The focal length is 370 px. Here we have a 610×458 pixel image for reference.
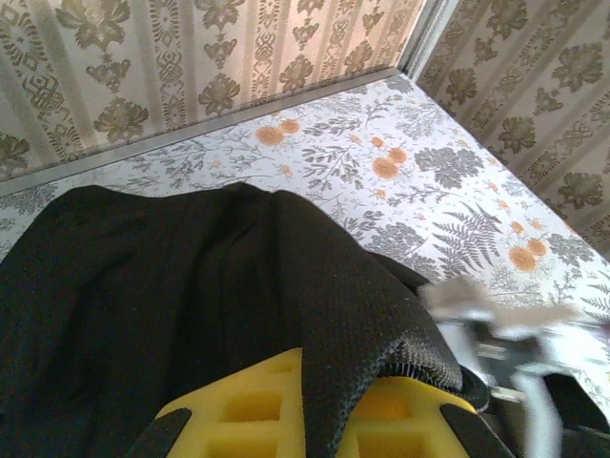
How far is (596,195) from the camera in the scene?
23.51 inches

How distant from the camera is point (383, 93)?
67.4cm

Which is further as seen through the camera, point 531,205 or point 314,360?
point 531,205

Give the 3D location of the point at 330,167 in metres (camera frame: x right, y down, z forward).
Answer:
(0.032, -0.091, 0.546)

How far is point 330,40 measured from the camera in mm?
597

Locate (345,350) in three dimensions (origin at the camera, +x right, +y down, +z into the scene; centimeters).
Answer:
(0.7, 2.3, 6.9)

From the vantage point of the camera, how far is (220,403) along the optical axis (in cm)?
6.7

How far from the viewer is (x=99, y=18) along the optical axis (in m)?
0.375

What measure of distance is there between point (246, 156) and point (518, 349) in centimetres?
44.4

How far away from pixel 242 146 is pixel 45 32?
248 millimetres

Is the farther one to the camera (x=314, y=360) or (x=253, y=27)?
(x=253, y=27)

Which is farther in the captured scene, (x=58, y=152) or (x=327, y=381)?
(x=58, y=152)

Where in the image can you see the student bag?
[172, 286]

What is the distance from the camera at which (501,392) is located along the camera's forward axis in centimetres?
14.5

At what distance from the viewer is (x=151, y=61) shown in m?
0.442

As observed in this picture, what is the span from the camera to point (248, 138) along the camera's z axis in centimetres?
54.2

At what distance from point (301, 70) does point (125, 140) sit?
29.8 cm

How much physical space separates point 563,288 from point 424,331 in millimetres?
559
